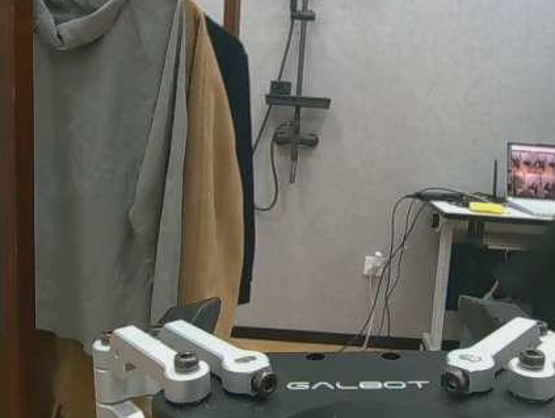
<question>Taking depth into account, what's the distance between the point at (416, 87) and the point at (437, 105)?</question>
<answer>0.13 m.</answer>
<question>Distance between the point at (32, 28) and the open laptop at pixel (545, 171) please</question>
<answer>1.96 m.</answer>
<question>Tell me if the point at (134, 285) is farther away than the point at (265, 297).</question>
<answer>No.</answer>
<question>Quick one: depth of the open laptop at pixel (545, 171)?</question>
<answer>2.07 m.</answer>
